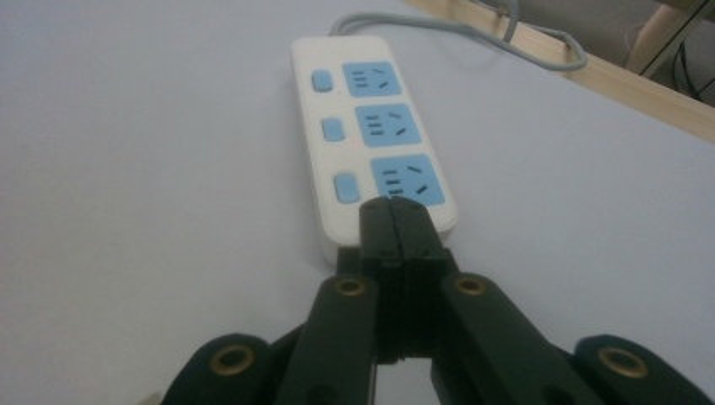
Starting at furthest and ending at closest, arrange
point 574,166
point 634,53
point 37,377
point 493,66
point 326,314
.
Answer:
1. point 634,53
2. point 493,66
3. point 574,166
4. point 37,377
5. point 326,314

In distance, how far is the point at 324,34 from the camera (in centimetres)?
31.4

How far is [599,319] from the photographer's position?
0.199 metres

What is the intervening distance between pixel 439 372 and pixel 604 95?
0.331 metres

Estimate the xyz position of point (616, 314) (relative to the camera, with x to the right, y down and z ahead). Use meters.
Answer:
(0.144, 0.063, 0.202)

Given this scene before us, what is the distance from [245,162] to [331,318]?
0.183 meters

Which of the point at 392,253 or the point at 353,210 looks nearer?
the point at 392,253

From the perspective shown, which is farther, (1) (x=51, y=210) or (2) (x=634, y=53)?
(2) (x=634, y=53)

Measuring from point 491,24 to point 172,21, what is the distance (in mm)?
315

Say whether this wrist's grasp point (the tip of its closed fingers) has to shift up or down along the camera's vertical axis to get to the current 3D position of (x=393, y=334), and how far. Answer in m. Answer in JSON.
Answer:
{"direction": "down", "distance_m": 0.023}

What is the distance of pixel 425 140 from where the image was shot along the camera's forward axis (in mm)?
216

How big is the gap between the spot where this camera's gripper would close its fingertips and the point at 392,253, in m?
0.027

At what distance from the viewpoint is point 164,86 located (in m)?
0.259

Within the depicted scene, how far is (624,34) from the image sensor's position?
1786 mm

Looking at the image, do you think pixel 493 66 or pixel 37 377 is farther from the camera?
pixel 493 66

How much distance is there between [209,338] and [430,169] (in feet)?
0.462

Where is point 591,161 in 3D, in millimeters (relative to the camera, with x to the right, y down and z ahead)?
(171, -30, 266)

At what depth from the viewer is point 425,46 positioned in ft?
1.051

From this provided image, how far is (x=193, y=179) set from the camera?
0.219 m

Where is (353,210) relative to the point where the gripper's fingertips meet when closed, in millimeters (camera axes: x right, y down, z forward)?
(-11, -3, 72)

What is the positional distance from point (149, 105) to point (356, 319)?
24.7cm

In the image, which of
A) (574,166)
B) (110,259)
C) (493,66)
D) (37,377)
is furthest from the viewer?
(493,66)

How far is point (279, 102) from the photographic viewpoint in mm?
263

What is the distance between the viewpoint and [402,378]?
17.2 cm

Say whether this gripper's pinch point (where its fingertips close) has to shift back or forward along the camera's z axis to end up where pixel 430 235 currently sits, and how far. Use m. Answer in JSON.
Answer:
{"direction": "back", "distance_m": 0.019}

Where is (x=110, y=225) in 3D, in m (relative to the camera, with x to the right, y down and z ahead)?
(-0.134, 0.013, 0.197)
